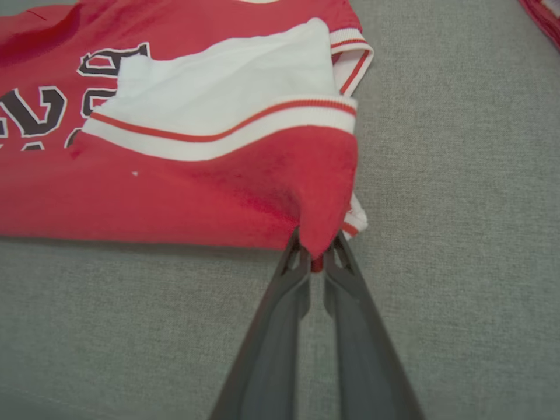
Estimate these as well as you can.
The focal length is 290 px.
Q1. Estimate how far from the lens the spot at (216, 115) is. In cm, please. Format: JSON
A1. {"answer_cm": 16.1}

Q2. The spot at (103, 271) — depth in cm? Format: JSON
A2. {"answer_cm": 17.8}

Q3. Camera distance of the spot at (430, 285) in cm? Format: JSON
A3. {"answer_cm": 13.8}

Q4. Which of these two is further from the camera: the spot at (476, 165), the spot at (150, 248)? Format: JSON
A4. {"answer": "spot at (150, 248)"}

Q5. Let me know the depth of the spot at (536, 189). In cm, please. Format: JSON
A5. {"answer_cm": 14.1}

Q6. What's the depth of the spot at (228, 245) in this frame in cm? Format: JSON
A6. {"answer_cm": 16.5}

